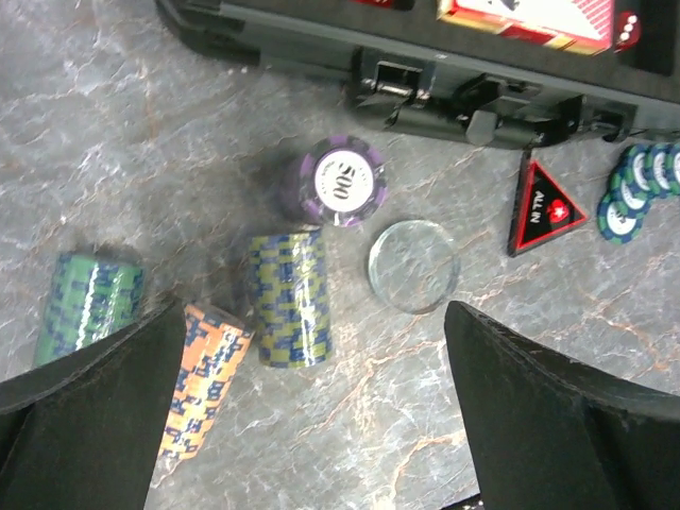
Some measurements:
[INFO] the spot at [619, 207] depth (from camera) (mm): 321
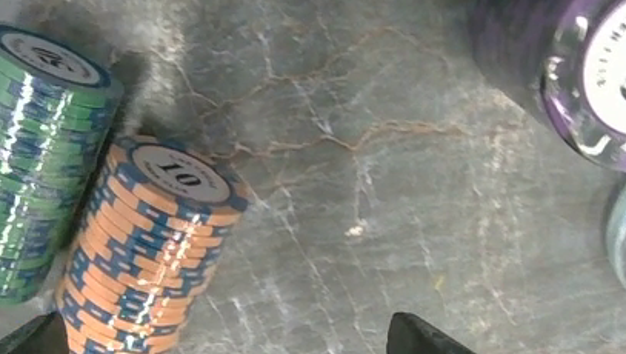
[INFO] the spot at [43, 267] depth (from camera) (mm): 177
